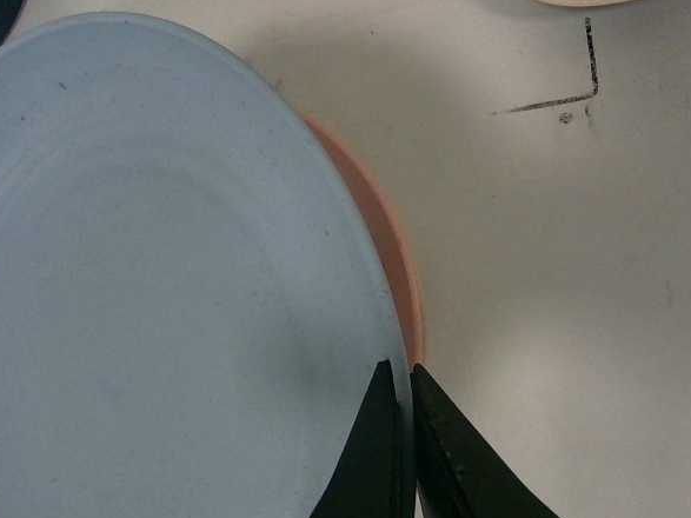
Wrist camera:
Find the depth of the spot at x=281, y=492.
Its depth is about 4.9 in.
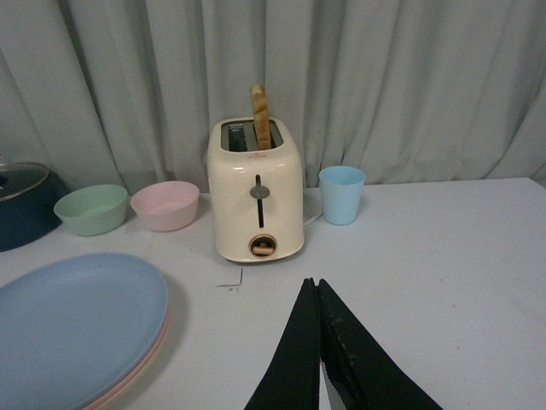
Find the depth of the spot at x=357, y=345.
Its depth is about 2.8 in.
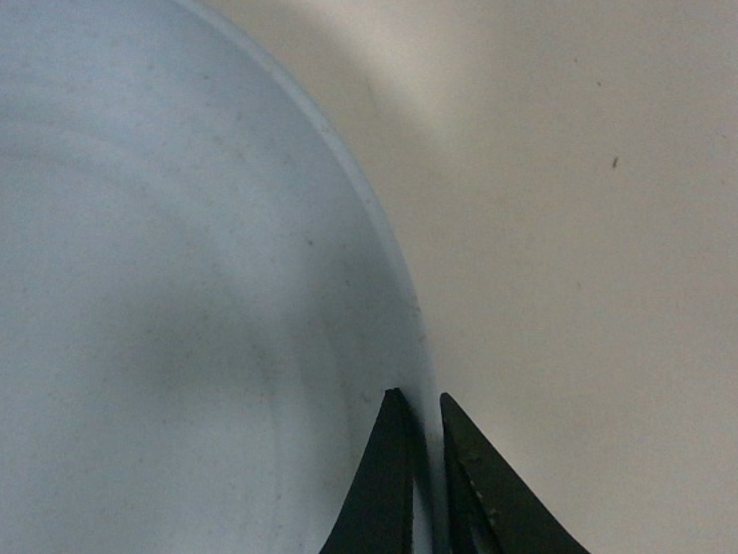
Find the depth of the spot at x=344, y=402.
Its depth is about 4.3 in.
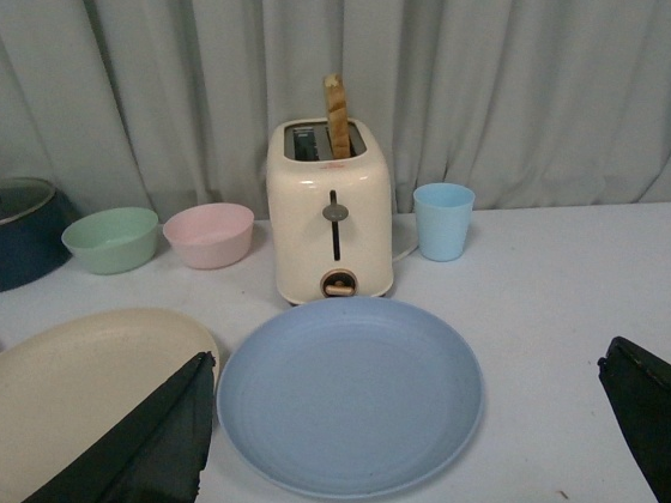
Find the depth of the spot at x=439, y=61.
Its depth is about 23.3 in.
